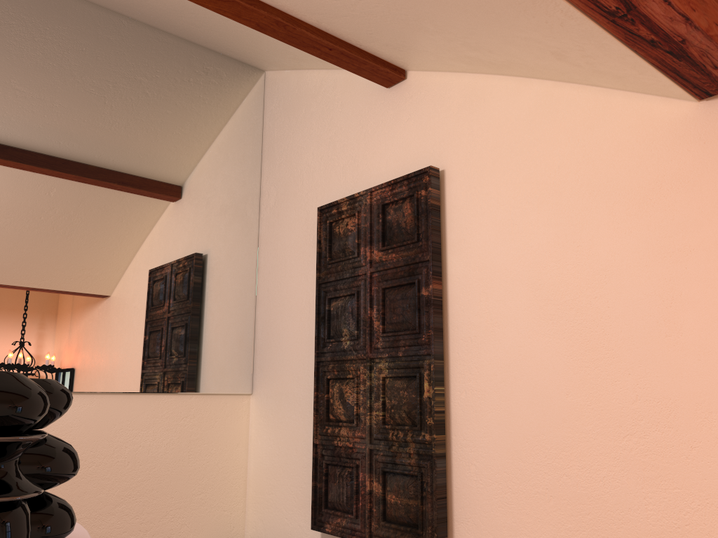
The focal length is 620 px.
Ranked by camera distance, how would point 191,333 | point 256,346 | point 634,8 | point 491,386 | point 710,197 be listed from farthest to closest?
1. point 256,346
2. point 191,333
3. point 491,386
4. point 710,197
5. point 634,8

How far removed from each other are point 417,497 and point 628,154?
3.97 ft

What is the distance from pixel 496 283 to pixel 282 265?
1221mm

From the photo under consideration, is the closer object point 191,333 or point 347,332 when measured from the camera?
point 347,332

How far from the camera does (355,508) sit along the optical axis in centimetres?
221

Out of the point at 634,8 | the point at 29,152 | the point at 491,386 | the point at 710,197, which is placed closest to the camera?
the point at 634,8

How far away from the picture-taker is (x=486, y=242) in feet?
6.49

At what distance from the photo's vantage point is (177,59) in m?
2.95

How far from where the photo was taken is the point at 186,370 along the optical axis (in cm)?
271

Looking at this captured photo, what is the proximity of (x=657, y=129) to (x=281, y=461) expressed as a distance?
1.92 meters

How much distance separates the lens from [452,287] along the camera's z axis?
2061 mm

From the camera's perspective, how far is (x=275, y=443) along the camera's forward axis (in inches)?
108

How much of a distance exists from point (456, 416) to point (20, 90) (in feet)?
6.85

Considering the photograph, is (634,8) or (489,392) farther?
(489,392)

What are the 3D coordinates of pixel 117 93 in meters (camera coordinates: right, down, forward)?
(-1.06, -0.88, 2.72)

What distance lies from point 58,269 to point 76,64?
35.3 inches

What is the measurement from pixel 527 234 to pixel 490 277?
18 centimetres

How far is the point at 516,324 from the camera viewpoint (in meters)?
1.85

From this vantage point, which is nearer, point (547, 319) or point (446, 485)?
point (547, 319)

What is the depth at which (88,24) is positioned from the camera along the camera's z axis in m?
2.70

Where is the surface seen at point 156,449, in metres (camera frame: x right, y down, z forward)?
(-0.85, 0.65, 2.60)

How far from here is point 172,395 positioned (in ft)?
8.77

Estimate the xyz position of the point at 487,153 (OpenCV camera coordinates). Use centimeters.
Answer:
(42, -46, 203)
